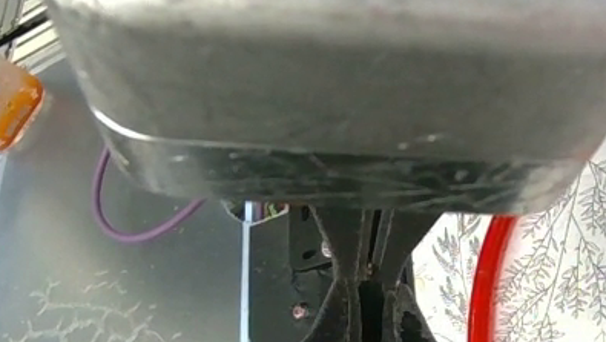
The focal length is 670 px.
From where the picture was taken, the surface at (x=333, y=312) is about 12.2 centimeters away.
From where the picture was taken, the surface at (x=114, y=171) is about 65.3 centimeters away.
From where the picture was taken, the surface at (x=304, y=226) is about 48.3 centimeters away.
